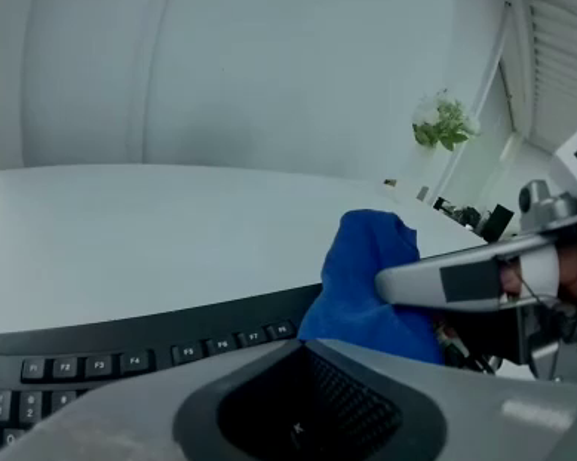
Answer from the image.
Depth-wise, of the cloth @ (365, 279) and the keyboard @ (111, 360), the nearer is the keyboard.
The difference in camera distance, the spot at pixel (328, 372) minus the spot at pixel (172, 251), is -12.7 centimeters.
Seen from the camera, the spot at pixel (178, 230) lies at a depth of 24.0 centimeters.
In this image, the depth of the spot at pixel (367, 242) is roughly 13.9 centimeters.
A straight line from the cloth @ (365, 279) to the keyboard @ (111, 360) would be 15.1 centimeters long.
